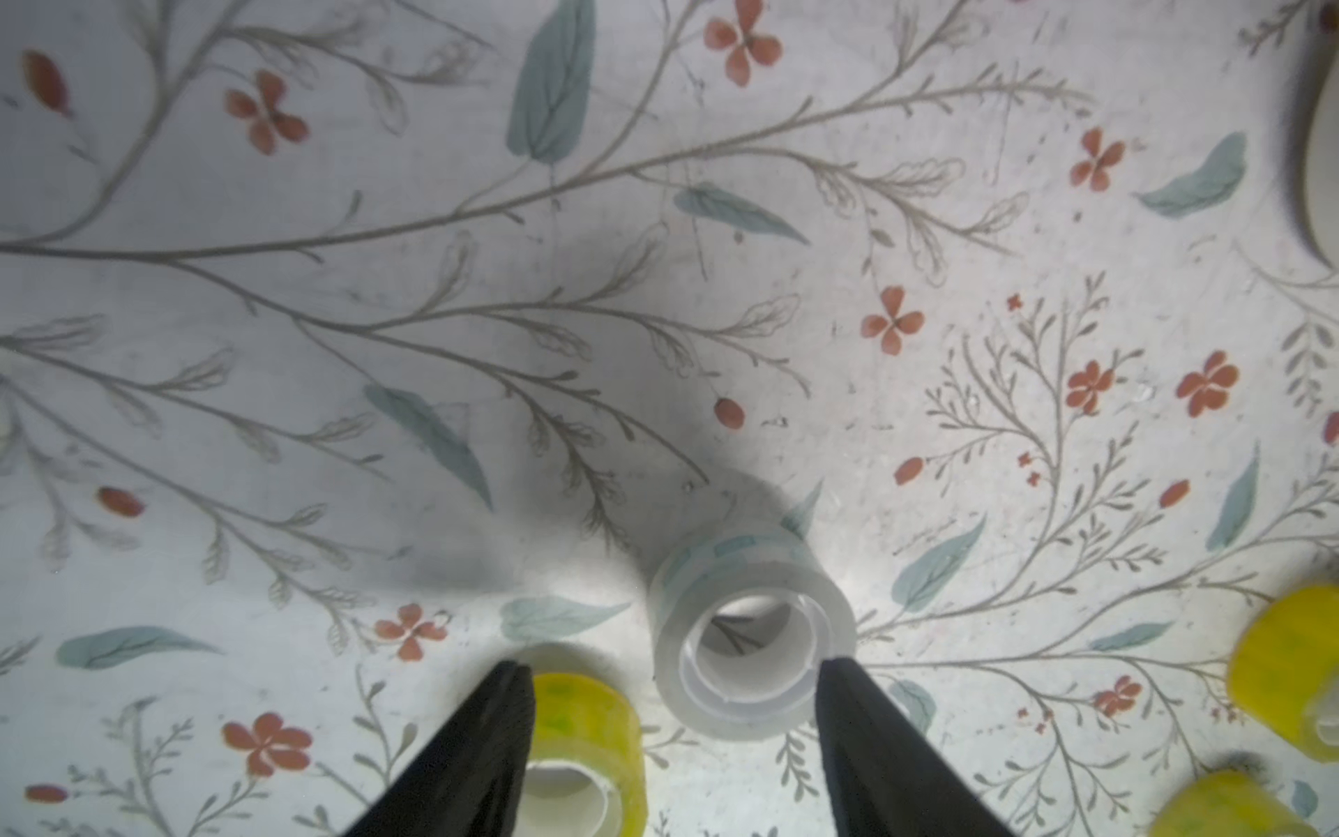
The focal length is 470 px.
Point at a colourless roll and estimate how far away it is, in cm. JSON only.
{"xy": [736, 660], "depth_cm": 12.3}
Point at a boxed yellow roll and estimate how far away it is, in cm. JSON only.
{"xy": [1224, 806], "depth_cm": 16.0}
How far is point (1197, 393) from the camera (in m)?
0.124
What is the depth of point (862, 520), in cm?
12.1
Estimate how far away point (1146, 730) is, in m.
0.157
